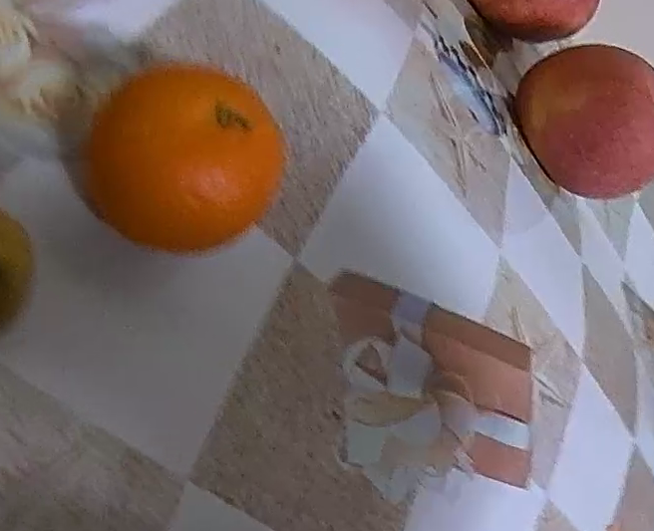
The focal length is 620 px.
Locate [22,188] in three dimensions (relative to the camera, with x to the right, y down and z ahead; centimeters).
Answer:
(-6.0, -1.9, 11.3)

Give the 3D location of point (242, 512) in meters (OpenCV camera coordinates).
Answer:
(-0.019, 0.054, 0.125)

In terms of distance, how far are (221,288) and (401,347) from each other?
59 mm

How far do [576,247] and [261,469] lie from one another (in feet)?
0.689

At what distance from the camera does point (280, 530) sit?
5.13 inches

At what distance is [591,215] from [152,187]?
0.924 ft

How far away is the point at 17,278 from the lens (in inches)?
3.54

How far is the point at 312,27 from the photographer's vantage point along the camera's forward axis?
182 millimetres

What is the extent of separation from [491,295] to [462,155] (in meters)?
0.052

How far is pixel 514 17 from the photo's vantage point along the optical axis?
28.4cm

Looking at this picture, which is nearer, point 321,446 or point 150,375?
point 150,375

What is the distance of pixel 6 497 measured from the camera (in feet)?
0.303

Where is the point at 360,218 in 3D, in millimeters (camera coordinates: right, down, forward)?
(9, -13, 173)

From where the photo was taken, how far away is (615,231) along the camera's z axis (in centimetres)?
34.9

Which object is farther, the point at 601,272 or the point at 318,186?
the point at 601,272

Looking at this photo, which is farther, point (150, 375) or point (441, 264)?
point (441, 264)

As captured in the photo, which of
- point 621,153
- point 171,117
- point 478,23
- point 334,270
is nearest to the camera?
point 171,117

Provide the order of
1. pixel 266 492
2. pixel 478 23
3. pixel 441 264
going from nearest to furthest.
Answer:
pixel 266 492, pixel 441 264, pixel 478 23

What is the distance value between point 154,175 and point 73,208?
0.025m

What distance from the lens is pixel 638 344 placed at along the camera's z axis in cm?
32.2

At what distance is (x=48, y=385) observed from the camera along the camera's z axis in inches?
4.14

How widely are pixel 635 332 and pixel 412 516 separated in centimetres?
22.7

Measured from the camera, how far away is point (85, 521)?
0.332 ft
